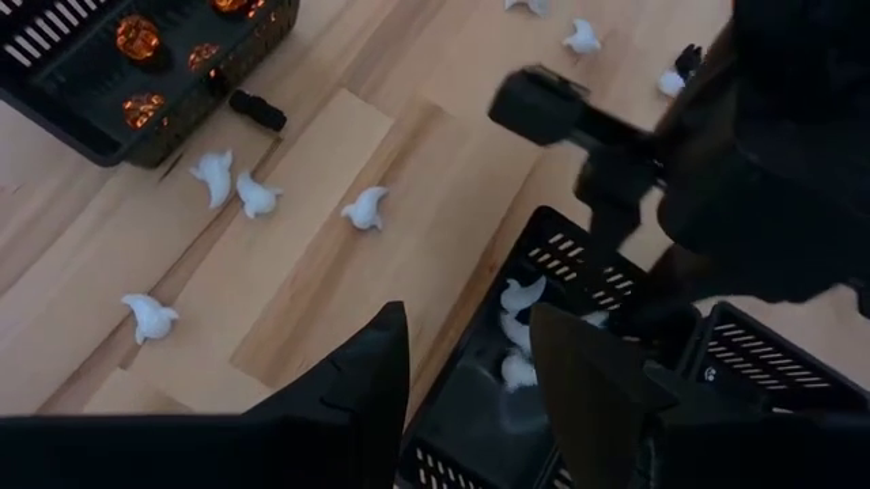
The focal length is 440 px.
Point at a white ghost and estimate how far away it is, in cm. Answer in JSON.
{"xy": [155, 317], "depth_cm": 23.0}
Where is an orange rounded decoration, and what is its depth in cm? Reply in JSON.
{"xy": [137, 40], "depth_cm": 25.1}
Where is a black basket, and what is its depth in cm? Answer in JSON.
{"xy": [71, 79], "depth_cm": 25.0}
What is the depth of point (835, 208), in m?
0.11
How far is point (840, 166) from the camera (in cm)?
11.2
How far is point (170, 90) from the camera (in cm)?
26.0
